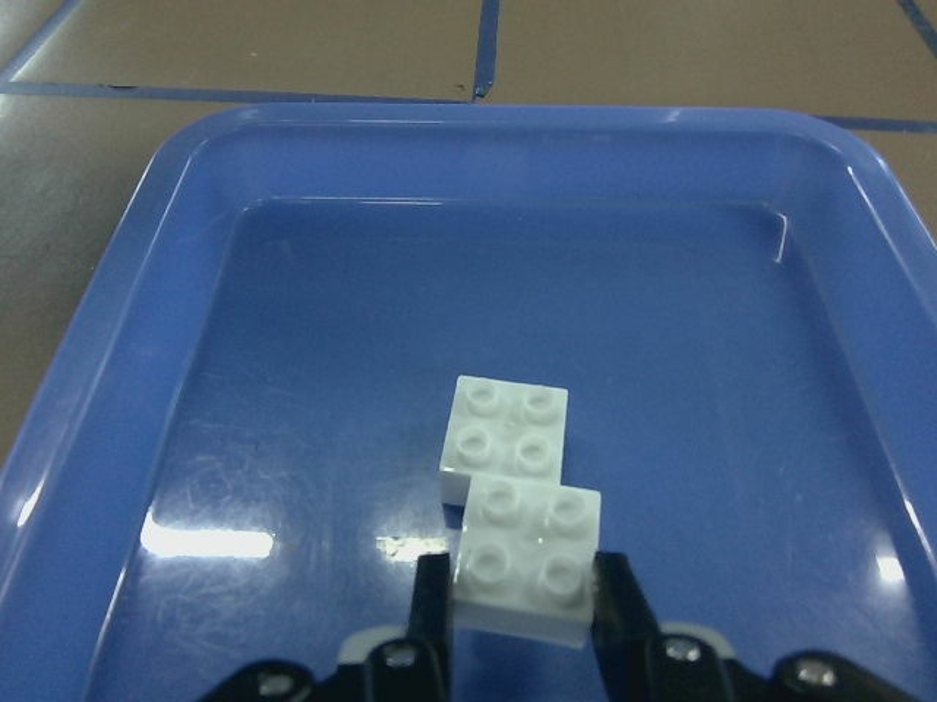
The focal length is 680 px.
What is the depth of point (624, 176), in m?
0.274
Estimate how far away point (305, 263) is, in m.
0.257
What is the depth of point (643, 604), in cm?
13.2
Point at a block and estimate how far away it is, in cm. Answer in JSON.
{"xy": [505, 430], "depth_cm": 18.9}
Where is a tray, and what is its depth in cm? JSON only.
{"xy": [220, 490], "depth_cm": 19.8}
